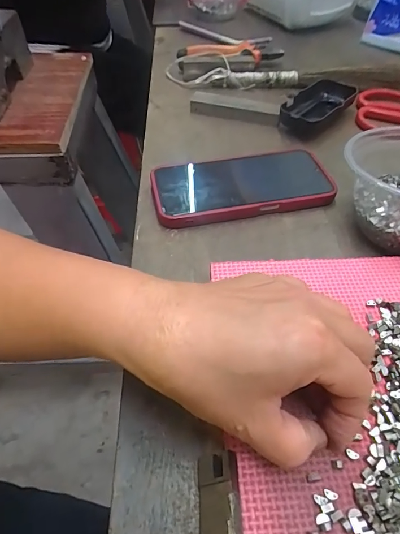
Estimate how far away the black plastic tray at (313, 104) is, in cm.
44.8
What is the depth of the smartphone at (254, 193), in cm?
35.1
